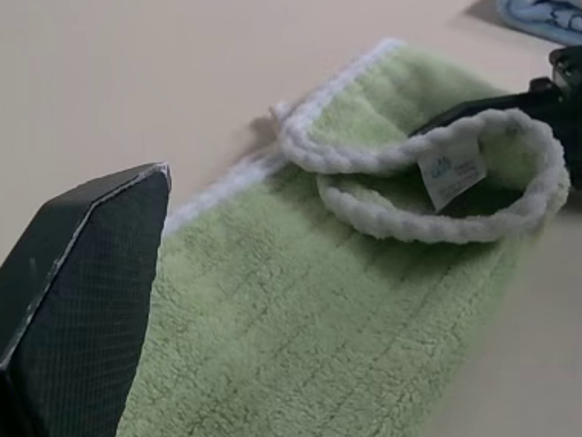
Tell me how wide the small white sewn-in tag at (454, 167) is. about 25 millimeters
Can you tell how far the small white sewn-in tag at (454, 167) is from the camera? about 239 millimeters
